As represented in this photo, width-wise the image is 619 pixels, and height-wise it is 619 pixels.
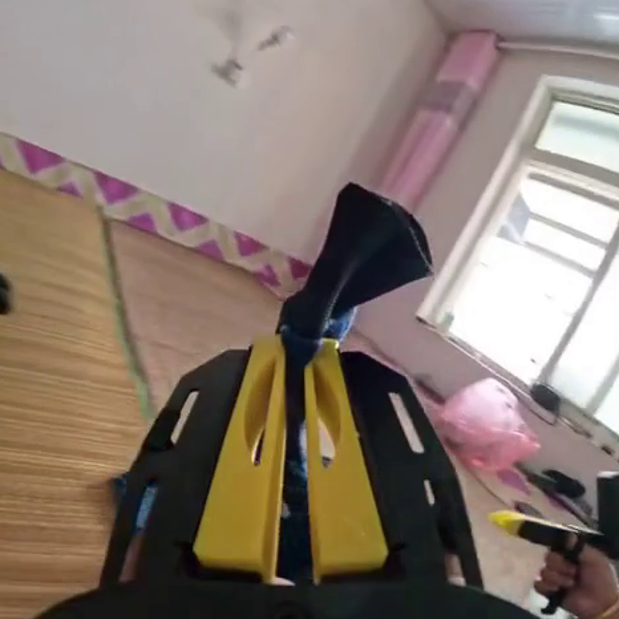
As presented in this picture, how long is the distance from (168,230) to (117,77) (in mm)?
1023

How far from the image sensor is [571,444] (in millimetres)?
1614

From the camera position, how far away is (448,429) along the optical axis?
1441 mm

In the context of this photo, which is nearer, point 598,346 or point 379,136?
point 598,346

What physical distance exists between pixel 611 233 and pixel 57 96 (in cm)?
341.3

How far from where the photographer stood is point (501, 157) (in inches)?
93.12

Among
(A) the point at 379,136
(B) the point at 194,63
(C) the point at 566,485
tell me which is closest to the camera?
(C) the point at 566,485

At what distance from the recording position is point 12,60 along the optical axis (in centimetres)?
148.6

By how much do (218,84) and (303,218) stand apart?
117.8 centimetres

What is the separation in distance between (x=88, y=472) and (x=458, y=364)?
220.8 cm

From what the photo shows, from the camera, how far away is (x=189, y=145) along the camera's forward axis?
226.2 centimetres

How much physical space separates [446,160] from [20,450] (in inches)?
119.02

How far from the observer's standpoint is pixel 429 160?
8.696 ft

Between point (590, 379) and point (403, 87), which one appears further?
point (403, 87)

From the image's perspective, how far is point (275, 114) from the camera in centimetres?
243.1

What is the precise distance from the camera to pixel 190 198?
2.422 m

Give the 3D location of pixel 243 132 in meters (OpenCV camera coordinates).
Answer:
(-0.435, -1.202, 2.388)

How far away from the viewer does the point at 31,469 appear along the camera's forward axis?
38.7cm

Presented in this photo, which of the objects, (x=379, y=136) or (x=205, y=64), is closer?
(x=205, y=64)

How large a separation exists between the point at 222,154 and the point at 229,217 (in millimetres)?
444

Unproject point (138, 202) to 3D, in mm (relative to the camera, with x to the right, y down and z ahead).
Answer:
(-1058, -682, 2177)

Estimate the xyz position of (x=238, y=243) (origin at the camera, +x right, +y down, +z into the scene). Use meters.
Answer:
(-0.499, -0.469, 2.627)

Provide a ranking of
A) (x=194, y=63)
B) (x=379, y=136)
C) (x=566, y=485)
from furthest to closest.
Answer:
(x=379, y=136)
(x=194, y=63)
(x=566, y=485)
